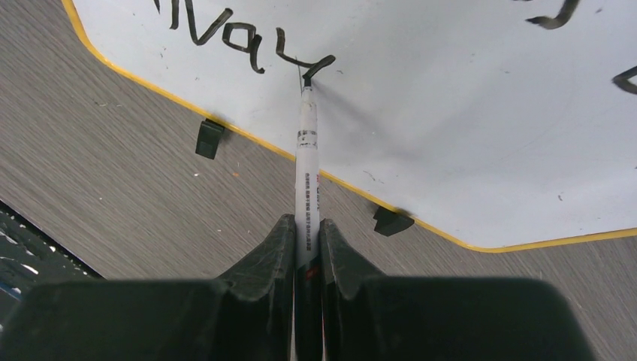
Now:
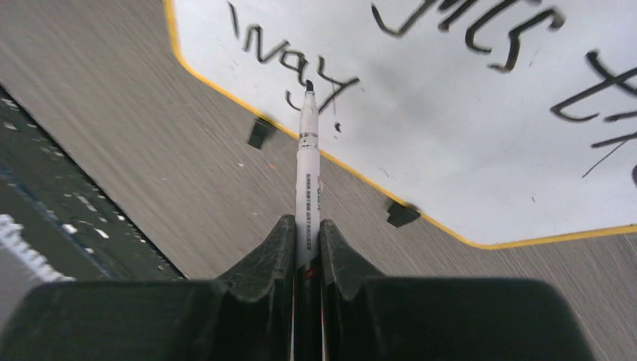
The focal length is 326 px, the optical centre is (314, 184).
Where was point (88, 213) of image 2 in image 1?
[8, 246]
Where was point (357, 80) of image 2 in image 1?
[332, 57]
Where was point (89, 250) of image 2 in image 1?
[17, 290]
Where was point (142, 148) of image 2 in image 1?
[67, 163]
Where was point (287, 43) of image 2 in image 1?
[230, 12]
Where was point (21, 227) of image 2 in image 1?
out of view
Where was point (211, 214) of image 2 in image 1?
[165, 236]
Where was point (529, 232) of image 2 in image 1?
[548, 233]
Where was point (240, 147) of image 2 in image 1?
[192, 153]
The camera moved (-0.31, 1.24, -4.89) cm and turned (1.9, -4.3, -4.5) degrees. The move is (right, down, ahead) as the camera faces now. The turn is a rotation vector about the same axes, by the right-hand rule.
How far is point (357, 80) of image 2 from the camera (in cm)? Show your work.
In image 1: (332, 57)
Lens distortion: small
With the camera's turn undone = (332, 57) rotated by (-1.9, 4.3, 4.5) degrees = (366, 71)
Parallax in x = 366 − 357 = 9 px, too small to triangulate
Depth by eye ≈ 17.9 cm
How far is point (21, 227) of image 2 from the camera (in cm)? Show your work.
In image 1: out of view, so can't triangulate
Depth by eye ≈ 33.1 cm
